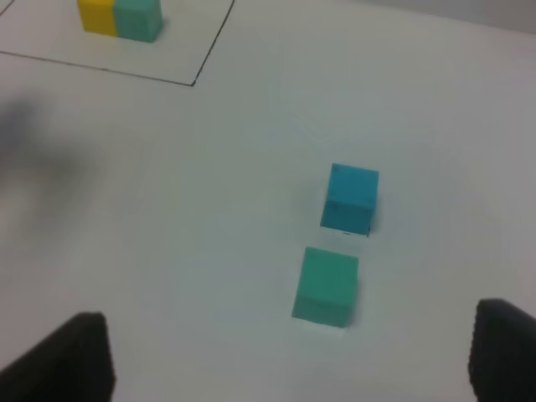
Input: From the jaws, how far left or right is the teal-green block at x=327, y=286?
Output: 1.7 inches to the right
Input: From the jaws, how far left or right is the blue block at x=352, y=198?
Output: 2.7 inches to the right
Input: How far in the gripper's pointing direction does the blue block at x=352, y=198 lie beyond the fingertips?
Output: 10.4 inches
